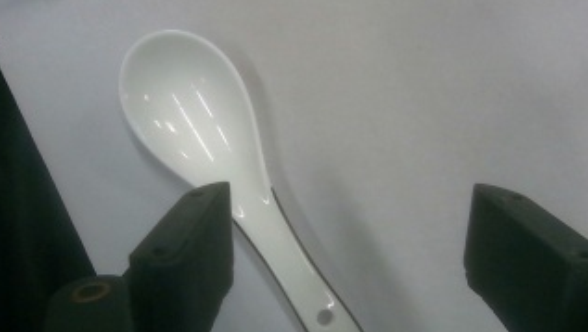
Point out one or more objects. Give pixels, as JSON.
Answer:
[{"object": "white spoon", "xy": [227, 173]}]

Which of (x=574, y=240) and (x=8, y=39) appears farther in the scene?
(x=8, y=39)

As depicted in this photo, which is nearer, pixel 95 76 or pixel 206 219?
pixel 206 219

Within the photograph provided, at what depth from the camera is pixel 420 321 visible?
5.79 inches

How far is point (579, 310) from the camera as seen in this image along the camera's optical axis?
6.3cm

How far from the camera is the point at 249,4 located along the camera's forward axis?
0.557 feet

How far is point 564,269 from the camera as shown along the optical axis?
0.209ft

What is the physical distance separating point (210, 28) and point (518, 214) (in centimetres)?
13.6

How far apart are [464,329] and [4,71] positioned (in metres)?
0.205

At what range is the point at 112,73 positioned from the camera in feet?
0.540

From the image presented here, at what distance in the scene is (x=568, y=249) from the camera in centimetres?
6.6

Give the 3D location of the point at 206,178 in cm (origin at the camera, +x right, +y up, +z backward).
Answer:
(-3.1, -0.5, -14.5)

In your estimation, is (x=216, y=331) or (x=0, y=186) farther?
(x=0, y=186)

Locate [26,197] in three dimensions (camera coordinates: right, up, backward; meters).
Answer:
(-0.121, -0.015, -0.187)

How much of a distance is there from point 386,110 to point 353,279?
0.068 metres

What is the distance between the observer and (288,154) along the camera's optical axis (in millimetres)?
159

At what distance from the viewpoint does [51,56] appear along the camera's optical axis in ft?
0.544

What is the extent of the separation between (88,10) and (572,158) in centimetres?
20.6
